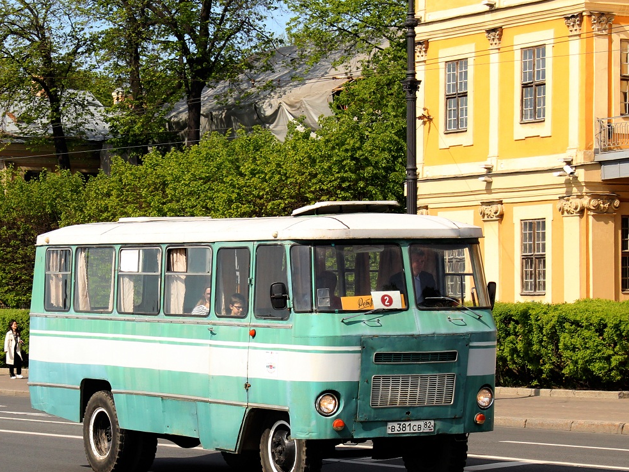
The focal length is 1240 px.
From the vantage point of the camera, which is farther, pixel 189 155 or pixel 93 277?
pixel 189 155

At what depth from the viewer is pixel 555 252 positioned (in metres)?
30.5

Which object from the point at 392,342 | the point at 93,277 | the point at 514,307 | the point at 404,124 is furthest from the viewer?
the point at 404,124

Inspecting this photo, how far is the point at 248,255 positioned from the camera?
12456 mm

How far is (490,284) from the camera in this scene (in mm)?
12549

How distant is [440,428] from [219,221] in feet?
10.8

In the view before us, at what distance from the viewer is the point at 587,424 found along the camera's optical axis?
20140 millimetres

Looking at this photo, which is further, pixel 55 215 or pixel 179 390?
pixel 55 215

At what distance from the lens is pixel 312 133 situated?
49.2 meters

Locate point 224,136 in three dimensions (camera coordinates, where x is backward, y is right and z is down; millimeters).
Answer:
(-46248, -3364, -3698)

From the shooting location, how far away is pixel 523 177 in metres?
31.2

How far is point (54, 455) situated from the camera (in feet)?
52.3

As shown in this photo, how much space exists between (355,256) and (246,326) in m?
1.34

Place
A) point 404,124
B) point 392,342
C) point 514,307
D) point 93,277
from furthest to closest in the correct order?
point 404,124 → point 514,307 → point 93,277 → point 392,342

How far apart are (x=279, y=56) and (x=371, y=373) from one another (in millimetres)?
48493

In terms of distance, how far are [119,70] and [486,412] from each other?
145ft

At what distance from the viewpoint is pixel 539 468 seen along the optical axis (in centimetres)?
1407

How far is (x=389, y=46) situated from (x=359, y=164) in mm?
12314

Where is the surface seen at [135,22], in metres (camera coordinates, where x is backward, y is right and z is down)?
(-52.87, -7.64, -9.08)

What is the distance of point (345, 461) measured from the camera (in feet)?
49.7

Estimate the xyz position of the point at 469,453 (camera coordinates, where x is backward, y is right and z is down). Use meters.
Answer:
(-15.80, 1.98, 2.76)

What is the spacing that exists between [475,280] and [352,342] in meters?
1.73

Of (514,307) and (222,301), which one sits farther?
(514,307)
